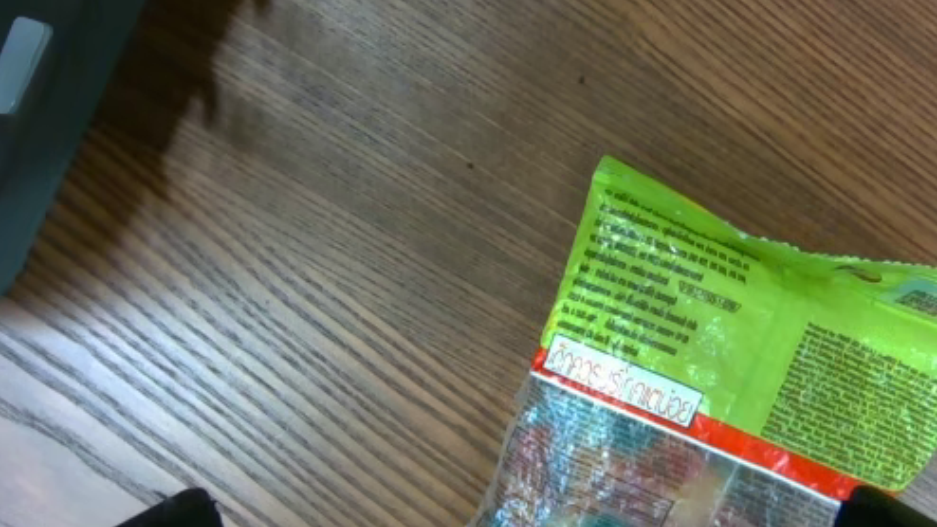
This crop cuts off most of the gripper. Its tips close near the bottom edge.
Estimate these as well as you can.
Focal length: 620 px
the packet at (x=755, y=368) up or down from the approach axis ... down
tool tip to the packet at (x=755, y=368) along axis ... 8.9 cm
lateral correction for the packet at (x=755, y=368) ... right
